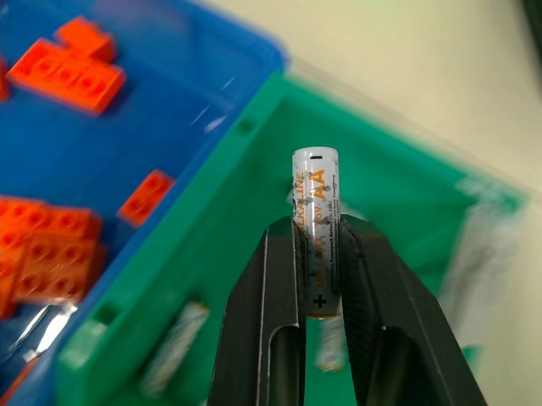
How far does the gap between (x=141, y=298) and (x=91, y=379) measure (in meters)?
0.031

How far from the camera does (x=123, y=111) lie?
0.223 m

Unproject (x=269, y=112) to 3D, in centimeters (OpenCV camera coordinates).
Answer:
(0.1, -4.2, 15.2)

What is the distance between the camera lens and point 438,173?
6.11 inches

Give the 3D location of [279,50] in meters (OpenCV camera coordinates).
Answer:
(0.007, -0.082, 0.177)

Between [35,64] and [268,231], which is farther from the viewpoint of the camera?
[35,64]

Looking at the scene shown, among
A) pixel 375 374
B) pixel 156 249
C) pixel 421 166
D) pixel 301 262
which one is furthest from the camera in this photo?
pixel 421 166

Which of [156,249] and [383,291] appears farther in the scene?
[156,249]

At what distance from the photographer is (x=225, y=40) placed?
0.185m

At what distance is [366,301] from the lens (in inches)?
2.48

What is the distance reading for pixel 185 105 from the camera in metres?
0.229

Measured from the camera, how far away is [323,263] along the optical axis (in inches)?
3.45

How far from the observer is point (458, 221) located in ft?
0.530

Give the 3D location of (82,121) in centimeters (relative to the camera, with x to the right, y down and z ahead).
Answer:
(-12.2, -5.4, 21.7)

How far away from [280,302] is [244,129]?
10.1 cm

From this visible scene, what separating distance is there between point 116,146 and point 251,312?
0.189 meters

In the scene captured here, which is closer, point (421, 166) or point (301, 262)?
point (301, 262)

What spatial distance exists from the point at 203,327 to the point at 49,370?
82 millimetres

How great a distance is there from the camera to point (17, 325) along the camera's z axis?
0.172 meters

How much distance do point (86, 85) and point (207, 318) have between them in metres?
0.168

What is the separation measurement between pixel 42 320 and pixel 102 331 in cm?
9.1

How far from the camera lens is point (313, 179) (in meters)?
0.093

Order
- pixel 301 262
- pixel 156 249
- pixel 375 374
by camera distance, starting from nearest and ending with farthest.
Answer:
pixel 375 374, pixel 301 262, pixel 156 249
